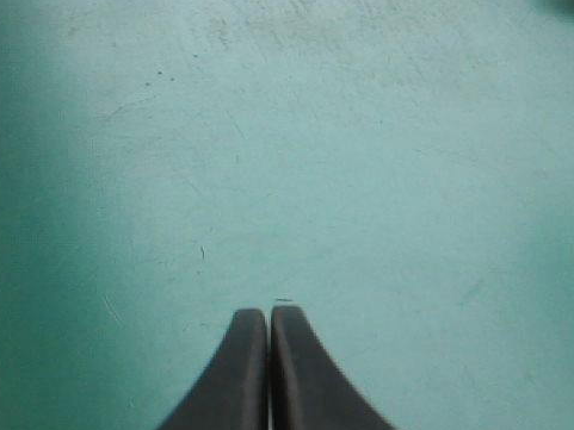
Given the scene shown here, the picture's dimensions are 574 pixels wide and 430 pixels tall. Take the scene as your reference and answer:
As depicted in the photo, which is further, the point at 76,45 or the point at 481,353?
the point at 76,45

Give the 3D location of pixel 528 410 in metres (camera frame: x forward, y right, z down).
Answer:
(0.277, 0.108, 0.088)

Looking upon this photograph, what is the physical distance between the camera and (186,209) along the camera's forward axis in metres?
0.330

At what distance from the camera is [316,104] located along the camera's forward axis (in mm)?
386

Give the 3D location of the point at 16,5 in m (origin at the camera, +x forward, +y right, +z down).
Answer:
(0.428, -0.200, -0.156)

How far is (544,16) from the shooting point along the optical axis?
1.500ft

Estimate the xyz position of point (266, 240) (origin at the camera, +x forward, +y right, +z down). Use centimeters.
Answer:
(32.1, -1.1, 1.4)

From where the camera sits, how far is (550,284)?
31.6 cm

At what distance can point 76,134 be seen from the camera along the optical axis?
35.7 cm

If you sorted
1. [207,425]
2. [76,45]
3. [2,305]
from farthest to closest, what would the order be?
[76,45] → [2,305] → [207,425]

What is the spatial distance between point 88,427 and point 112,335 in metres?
0.042

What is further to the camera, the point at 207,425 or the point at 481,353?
the point at 481,353

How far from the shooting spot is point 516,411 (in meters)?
0.276

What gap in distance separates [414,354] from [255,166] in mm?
139

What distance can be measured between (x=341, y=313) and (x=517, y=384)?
0.281 feet

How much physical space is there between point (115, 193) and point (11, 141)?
78 millimetres

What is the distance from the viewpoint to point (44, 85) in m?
0.381

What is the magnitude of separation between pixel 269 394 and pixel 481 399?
8.14 inches

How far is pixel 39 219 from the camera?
1.047 feet

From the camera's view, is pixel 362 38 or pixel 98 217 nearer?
pixel 98 217

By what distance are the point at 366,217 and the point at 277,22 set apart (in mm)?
184

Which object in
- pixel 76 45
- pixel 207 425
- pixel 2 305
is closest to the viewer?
pixel 207 425

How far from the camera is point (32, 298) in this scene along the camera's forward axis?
0.958 ft
